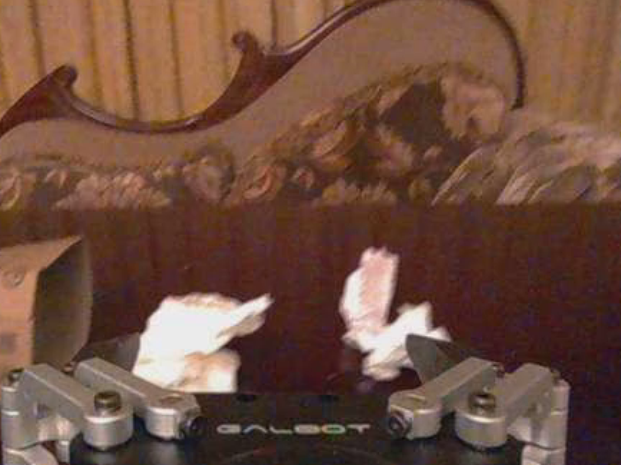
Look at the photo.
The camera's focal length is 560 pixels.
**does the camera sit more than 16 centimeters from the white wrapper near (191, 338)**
yes

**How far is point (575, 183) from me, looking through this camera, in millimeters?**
892 millimeters

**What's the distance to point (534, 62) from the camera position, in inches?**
86 inches

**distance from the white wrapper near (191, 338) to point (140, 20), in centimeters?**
208 centimeters

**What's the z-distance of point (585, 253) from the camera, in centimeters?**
45 centimeters

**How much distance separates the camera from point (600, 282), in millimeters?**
403 millimeters

